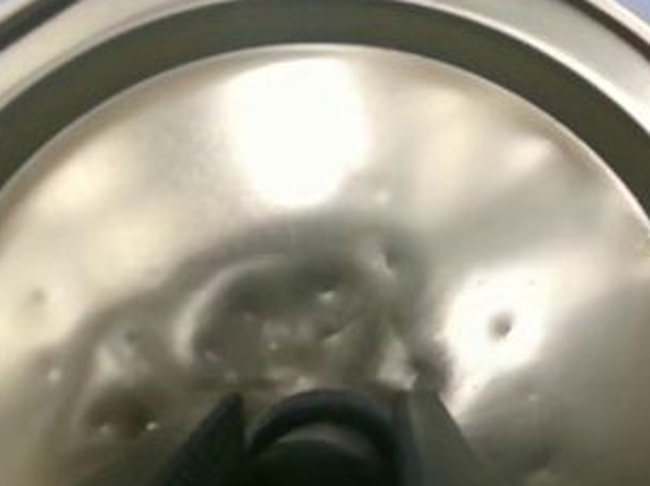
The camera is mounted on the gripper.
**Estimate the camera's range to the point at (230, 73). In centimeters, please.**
15.1 cm.

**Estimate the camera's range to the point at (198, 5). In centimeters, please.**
14.6 cm.

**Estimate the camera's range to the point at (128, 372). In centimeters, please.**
14.7 cm.

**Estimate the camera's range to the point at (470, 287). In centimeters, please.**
14.4 cm.

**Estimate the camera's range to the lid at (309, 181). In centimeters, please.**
14.7 cm.

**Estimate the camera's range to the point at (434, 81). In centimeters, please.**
14.8 cm.

